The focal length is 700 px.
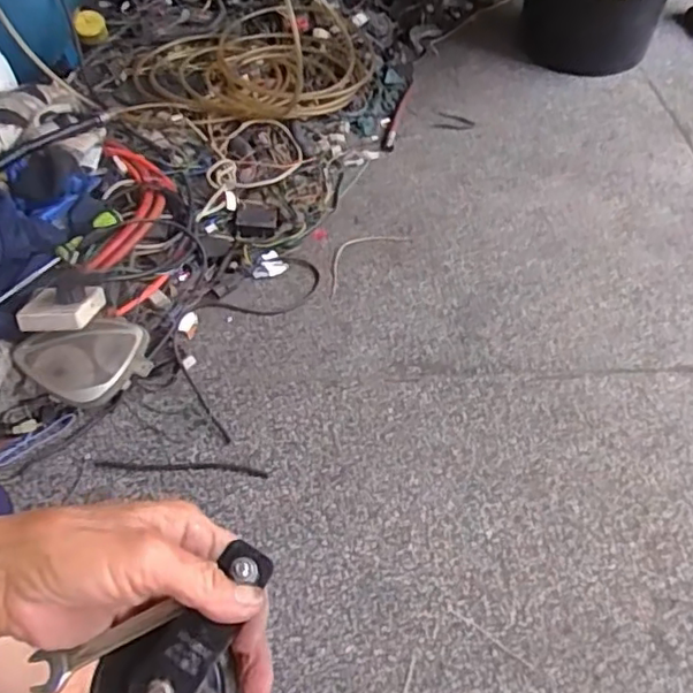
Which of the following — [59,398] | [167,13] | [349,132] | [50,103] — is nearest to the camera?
[59,398]

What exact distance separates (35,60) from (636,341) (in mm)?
1158

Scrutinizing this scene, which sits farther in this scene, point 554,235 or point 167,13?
point 167,13

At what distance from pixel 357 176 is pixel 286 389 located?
47.0 centimetres

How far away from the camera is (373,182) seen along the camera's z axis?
124.0 cm

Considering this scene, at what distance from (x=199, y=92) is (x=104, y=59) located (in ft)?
0.950

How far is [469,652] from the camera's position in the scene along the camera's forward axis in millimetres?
760

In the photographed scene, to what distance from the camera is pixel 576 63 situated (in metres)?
1.441

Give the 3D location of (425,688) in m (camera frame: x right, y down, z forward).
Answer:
(0.081, 0.354, 0.739)

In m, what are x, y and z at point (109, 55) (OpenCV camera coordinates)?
(-0.512, -0.630, 1.465)

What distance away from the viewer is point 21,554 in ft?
0.948

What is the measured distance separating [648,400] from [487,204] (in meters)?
0.432

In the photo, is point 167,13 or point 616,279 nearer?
point 616,279

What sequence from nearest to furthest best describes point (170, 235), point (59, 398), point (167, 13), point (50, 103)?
1. point (59, 398)
2. point (170, 235)
3. point (50, 103)
4. point (167, 13)

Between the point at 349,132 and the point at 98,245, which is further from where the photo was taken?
the point at 349,132

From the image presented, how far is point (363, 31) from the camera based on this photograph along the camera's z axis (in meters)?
1.477

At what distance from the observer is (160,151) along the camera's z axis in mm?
1195

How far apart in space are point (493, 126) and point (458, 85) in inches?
5.66

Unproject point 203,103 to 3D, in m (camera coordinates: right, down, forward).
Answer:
(-0.269, -0.458, 1.281)

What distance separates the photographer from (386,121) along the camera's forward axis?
1.338 metres

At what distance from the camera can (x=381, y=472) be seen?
885 millimetres

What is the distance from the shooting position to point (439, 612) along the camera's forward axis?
78.5cm

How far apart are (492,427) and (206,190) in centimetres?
60.9
